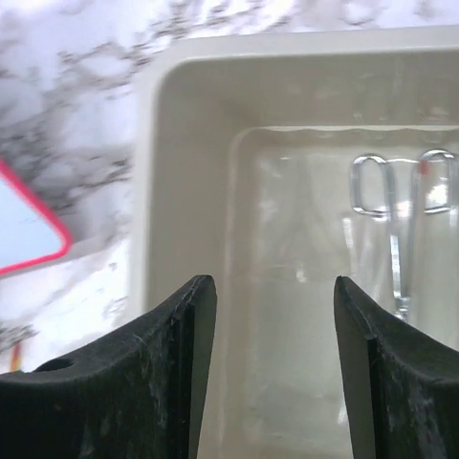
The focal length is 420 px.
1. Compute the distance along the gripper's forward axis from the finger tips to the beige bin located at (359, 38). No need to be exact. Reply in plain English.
Measured along the approach axis, the fingertips are short of the beige bin located at (359, 38) by 11 cm.
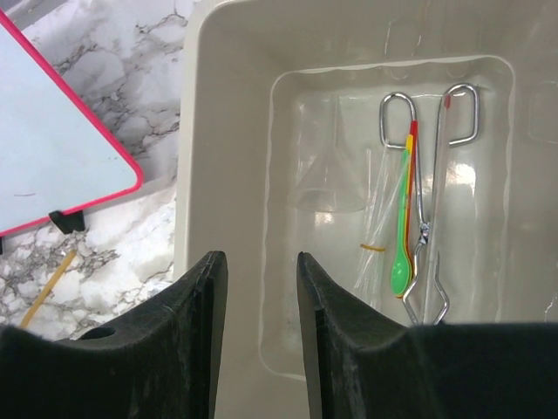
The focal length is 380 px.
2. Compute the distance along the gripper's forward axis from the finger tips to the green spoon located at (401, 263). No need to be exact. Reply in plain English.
Measured along the approach axis, the fingertips are short of the green spoon located at (401, 263) by 9 cm.
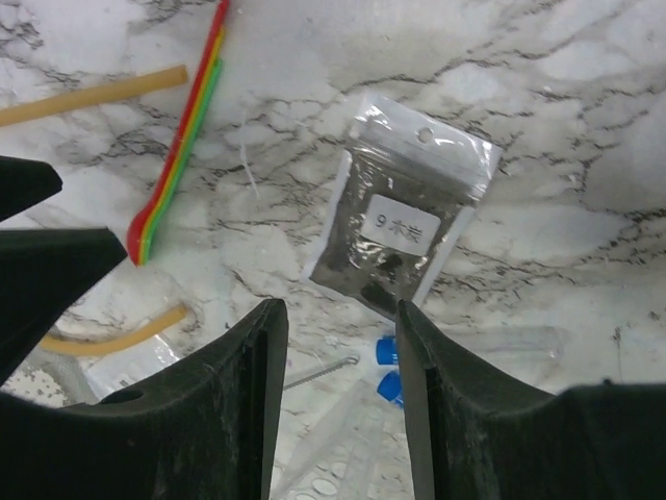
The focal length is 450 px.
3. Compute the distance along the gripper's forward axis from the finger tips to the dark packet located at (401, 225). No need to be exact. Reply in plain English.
Measured along the approach axis, the fingertips are short of the dark packet located at (401, 225) by 5 cm.
